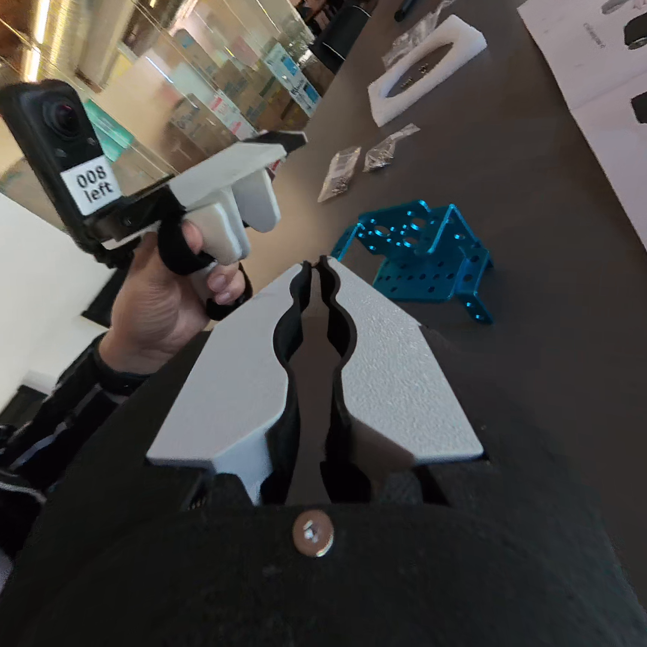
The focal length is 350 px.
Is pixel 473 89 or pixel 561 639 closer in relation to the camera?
pixel 561 639

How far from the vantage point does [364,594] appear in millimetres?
48

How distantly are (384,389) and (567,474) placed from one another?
0.116ft

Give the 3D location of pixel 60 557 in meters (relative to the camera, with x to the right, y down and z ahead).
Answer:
(-0.039, 0.034, 0.054)

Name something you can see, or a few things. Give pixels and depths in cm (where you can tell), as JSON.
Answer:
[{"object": "dark matte desk", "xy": [532, 349], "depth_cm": 14.0}, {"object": "blue metal bracket", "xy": [420, 259]}, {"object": "white foam block", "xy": [427, 72]}]

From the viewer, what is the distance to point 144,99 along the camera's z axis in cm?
241.0

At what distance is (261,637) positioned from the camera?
0.045m

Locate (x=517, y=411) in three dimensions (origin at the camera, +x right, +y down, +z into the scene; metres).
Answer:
(0.041, 0.018, 0.075)

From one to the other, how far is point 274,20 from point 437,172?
434.6cm

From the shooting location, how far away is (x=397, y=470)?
6.8 centimetres

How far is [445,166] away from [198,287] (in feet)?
0.668

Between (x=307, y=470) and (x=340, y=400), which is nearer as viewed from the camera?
(x=340, y=400)

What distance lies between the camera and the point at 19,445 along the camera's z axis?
0.274 meters

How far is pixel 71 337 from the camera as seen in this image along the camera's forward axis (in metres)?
1.982

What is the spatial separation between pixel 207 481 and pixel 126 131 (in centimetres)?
300.3

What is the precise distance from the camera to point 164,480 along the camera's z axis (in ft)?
0.208

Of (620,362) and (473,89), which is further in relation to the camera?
(473,89)

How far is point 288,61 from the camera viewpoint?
11.137 ft
